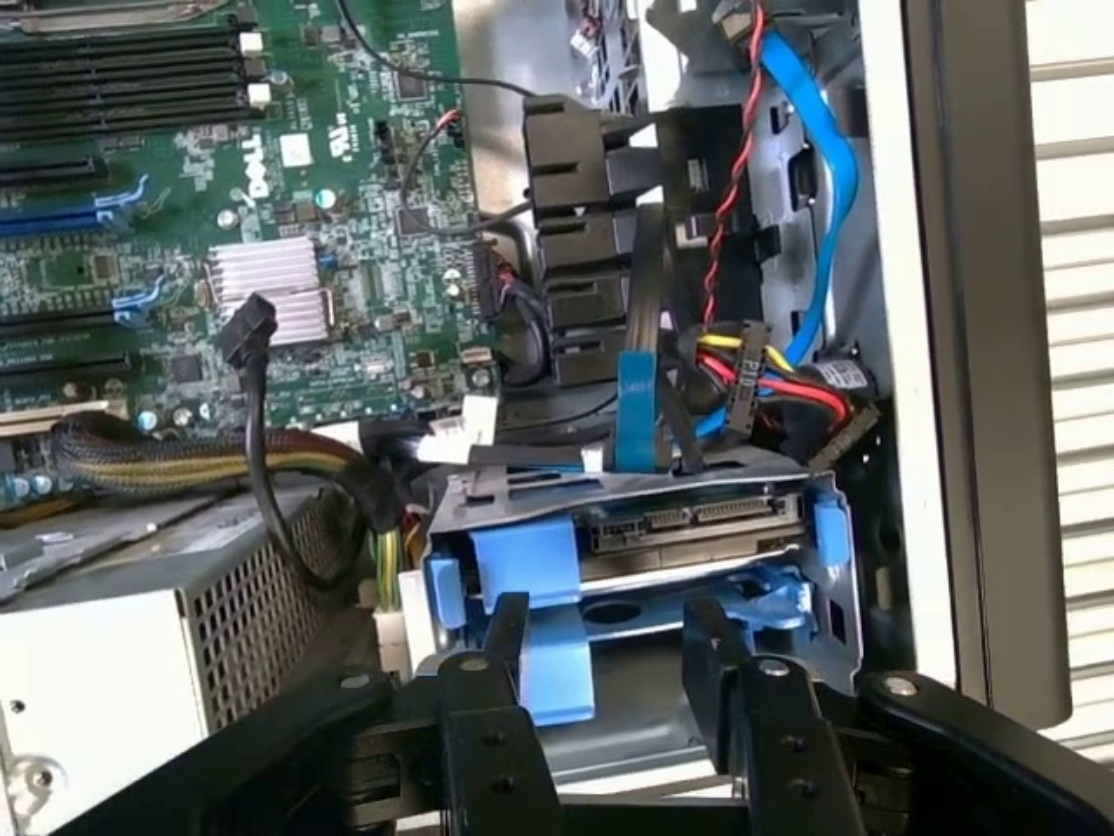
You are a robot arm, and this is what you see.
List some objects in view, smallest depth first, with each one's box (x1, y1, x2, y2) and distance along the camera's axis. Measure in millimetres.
1. black power connector cable: [218, 294, 404, 590]; 235 mm
2. silver heat sink: [209, 237, 331, 347]; 289 mm
3. green motherboard: [0, 0, 498, 507]; 291 mm

